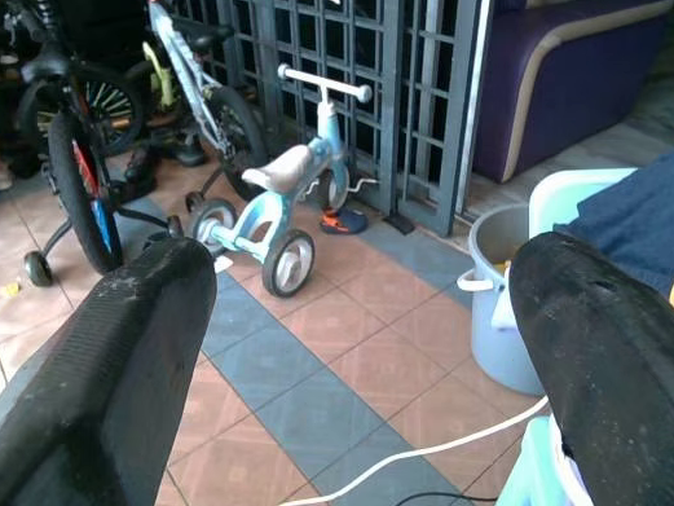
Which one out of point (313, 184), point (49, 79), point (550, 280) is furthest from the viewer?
point (313, 184)

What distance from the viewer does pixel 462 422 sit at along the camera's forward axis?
3.366 ft

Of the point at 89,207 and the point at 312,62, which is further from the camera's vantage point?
the point at 312,62

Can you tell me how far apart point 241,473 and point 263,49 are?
52.65 inches

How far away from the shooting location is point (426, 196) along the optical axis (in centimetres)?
152.0

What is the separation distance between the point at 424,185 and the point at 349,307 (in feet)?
1.405

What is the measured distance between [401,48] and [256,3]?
621mm

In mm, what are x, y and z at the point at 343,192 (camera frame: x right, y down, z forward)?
(18, -181, 1565)

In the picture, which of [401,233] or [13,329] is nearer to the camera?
[13,329]

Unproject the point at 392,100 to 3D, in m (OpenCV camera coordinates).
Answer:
(0.146, -0.402, 1.381)

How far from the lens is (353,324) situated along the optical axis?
4.073ft

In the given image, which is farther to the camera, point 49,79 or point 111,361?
point 49,79

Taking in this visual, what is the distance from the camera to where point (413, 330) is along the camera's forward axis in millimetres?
1220

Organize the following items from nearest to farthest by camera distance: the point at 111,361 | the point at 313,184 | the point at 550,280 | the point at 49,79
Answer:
the point at 111,361 → the point at 550,280 → the point at 49,79 → the point at 313,184

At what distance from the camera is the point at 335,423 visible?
103.5cm

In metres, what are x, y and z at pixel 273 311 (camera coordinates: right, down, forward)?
(-0.154, 0.140, 1.285)

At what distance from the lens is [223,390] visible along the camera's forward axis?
3.627 ft

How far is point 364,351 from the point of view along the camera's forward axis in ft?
3.859

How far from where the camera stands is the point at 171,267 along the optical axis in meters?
0.082

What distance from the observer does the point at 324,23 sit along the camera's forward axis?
1471 millimetres

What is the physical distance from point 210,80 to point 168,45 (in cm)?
23.8

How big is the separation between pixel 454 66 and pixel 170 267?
127.2 centimetres

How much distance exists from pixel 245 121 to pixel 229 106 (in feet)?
0.319
